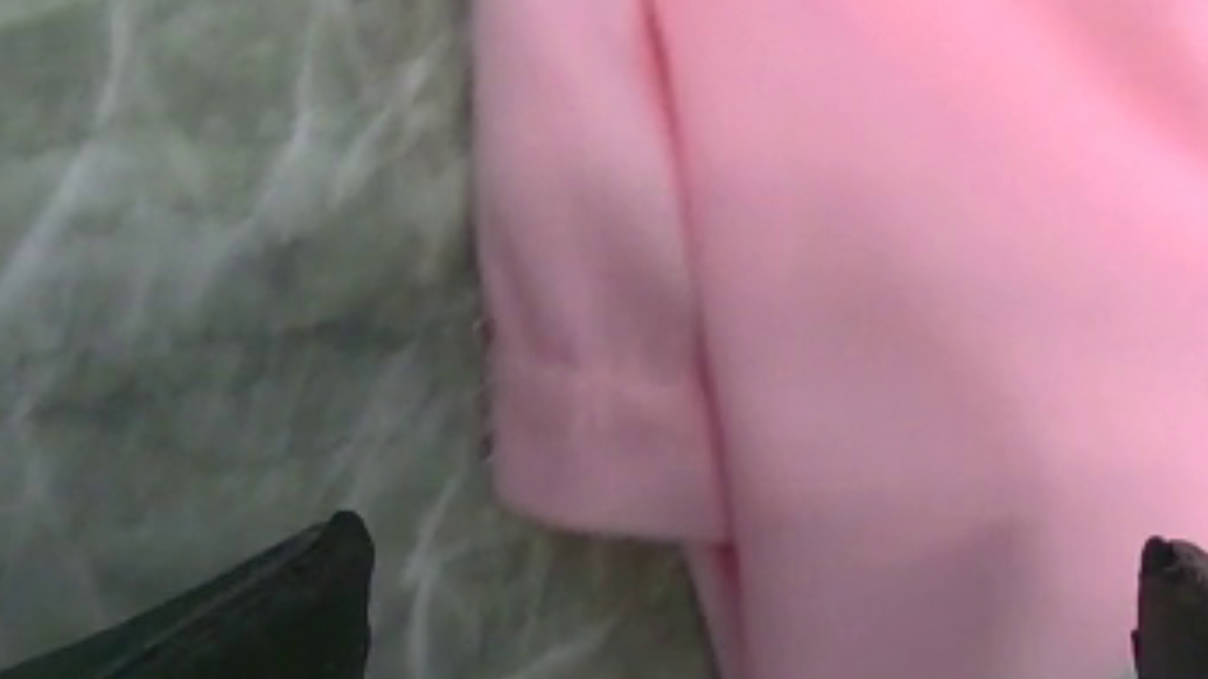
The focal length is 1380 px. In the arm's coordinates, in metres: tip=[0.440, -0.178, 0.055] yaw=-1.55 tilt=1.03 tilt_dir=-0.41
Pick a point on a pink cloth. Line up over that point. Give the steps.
Pink cloth: pixel (1055, 113)
Where the gripper would land: (641, 545)
Offset right in the picture ≈ 0.050 m
Offset up in the picture ≈ 0.057 m
Picture right, in the arm's axes = (cos(yaw), sin(yaw)) = (cos(-1.55), sin(-1.55)) = (0.021, -1.000)
Picture up, in the arm's axes = (-sin(yaw), cos(yaw)) = (1.000, 0.021)
Move = offset right * picture right + offset up * picture up = 0.050 * (0.021, -1.000) + 0.057 * (1.000, 0.021) = (0.058, -0.049) m
Target = tip + move = (0.440, -0.178) + (0.058, -0.049) = (0.498, -0.227) m
Distance to move = sqrt(0.058^2 + (-0.049)^2) = 0.076 m
Lined up already (within 0.02 m)? 0.076 >= 0.02, so no
